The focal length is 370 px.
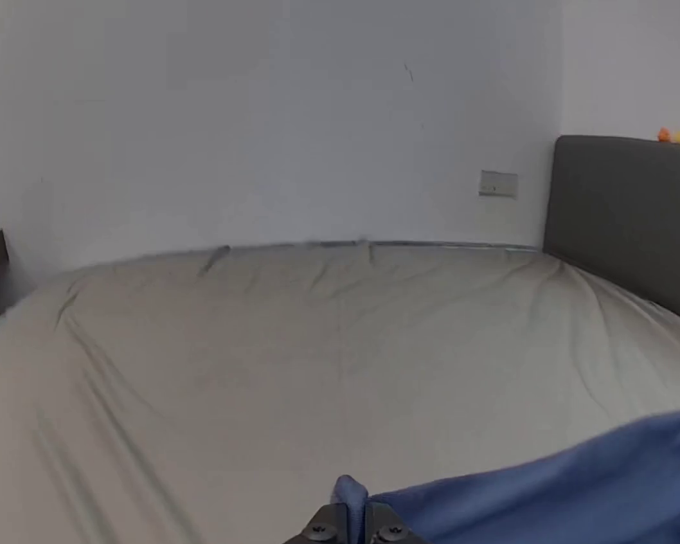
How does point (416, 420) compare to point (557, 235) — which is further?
point (557, 235)

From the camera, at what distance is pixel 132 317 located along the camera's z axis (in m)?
0.730

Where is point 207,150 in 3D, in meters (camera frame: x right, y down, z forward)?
(-0.441, -0.423, 1.163)

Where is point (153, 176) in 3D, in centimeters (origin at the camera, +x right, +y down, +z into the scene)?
(-63.6, -35.3, 115.2)

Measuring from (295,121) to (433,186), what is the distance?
1.773 ft

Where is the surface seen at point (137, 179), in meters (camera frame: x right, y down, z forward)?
(-0.696, -0.349, 1.144)

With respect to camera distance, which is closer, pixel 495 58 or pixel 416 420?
pixel 416 420

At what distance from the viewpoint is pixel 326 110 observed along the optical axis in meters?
1.186

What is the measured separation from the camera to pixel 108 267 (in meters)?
1.129

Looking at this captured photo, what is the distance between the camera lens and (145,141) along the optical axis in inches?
43.78

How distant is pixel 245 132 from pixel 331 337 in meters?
0.849

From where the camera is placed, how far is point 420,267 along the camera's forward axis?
1045 millimetres

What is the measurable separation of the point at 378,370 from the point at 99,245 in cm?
117.1

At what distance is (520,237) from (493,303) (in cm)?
78.2

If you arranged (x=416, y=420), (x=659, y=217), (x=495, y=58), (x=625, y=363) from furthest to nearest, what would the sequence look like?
(x=495, y=58) > (x=659, y=217) > (x=625, y=363) > (x=416, y=420)

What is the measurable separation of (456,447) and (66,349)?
72.5 centimetres

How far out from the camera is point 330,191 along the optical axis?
1270 mm

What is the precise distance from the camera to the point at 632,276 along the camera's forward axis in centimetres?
93.0

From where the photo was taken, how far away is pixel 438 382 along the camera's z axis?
19.85 inches

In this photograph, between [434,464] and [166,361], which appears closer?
[434,464]

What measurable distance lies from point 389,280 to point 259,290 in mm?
326

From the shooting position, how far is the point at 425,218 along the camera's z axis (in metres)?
1.349

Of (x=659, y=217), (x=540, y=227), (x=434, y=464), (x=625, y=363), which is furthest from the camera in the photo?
(x=540, y=227)
